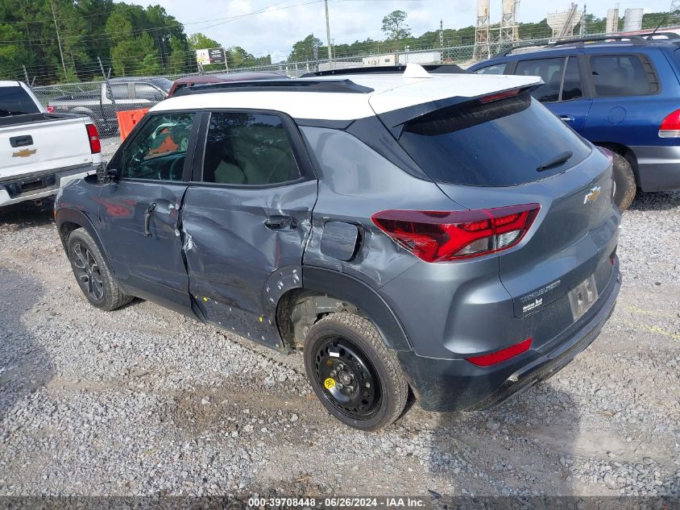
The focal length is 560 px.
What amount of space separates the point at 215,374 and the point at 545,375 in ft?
7.19

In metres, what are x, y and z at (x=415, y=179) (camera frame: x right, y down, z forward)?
(0.34, -0.34, 2.53)

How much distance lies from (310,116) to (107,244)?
2.30 m

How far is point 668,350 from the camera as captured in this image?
370 centimetres

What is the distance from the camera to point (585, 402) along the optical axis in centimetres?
325

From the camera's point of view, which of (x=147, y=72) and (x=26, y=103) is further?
(x=147, y=72)

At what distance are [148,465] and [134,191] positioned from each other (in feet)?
6.11

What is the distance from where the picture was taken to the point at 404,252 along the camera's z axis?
2.47 metres

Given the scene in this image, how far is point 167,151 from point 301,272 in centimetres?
163

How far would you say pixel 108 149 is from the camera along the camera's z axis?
13918 mm

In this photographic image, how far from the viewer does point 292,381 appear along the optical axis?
12.2 feet

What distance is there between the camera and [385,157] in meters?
2.62

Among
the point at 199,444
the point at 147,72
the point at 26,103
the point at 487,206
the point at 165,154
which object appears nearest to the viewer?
the point at 487,206

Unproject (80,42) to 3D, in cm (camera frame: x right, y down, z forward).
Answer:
(-2907, -2387, 6308)

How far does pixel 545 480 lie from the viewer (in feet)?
8.90

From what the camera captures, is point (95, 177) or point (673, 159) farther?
point (673, 159)

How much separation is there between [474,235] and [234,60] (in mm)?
54178

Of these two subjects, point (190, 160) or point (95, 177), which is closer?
point (190, 160)

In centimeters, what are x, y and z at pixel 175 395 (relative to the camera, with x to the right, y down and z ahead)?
(-108, 92, 368)

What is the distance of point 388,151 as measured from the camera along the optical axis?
262 cm

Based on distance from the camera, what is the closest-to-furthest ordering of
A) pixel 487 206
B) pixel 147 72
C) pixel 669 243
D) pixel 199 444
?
pixel 487 206
pixel 199 444
pixel 669 243
pixel 147 72

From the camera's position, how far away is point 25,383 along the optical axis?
395 centimetres

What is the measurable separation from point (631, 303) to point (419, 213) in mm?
2777
